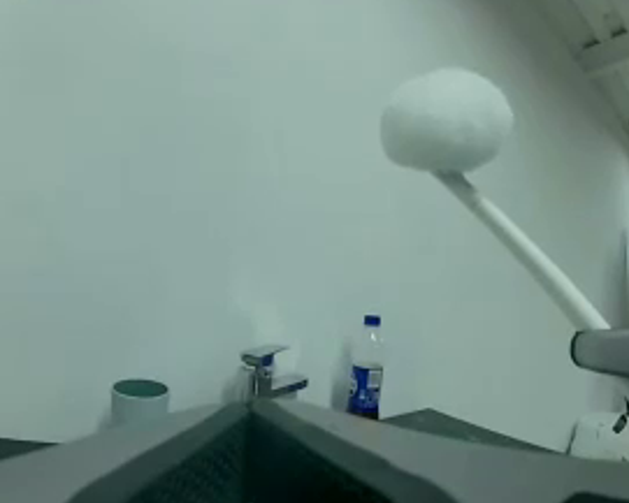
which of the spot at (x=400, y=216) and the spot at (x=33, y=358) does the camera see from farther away spot at (x=400, y=216)
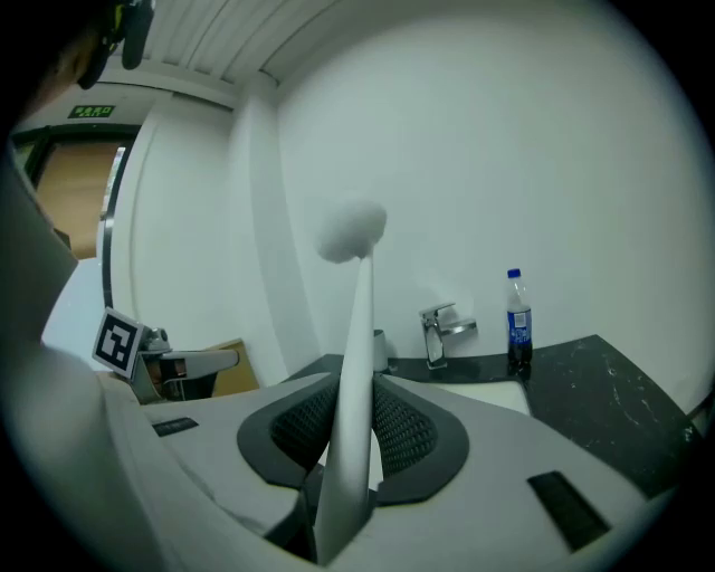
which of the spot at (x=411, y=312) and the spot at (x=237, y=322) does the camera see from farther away spot at (x=237, y=322)
